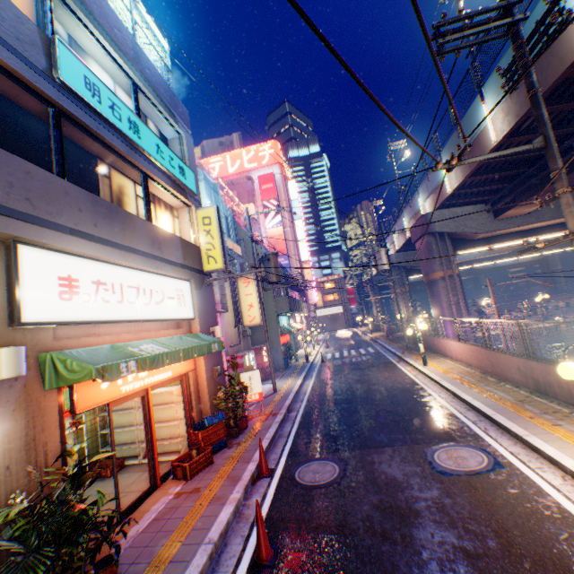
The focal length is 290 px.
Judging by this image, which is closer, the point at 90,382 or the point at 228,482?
the point at 90,382

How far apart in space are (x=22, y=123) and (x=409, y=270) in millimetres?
35038

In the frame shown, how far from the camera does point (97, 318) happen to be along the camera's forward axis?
18.9 feet

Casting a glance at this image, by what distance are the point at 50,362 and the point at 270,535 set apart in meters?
4.72

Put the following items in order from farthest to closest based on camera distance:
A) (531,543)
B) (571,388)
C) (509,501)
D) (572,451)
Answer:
(571,388) → (572,451) → (509,501) → (531,543)

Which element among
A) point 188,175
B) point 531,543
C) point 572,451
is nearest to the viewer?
point 531,543

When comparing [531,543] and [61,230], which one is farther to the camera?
[61,230]

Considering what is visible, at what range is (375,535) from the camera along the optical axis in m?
4.62

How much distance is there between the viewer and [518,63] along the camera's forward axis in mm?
6188

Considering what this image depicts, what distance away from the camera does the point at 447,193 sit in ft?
57.3

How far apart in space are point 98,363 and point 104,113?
5.85 meters

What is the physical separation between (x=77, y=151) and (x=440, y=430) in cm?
1168

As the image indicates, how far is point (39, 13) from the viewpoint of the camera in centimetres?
643

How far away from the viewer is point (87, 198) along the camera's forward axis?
5.93 metres

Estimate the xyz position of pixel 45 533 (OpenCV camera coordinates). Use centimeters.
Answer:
(-317, 323, 377)

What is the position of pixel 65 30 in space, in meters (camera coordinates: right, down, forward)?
(-5.43, -6.32, 7.05)

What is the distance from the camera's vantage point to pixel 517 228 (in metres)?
19.1

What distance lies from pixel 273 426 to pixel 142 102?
11755mm

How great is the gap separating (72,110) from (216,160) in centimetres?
4633

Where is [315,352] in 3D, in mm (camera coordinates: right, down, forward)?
(2799, 6532, 28438)

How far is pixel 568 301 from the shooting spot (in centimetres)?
2533

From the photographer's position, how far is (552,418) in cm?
706

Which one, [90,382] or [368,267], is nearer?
[90,382]
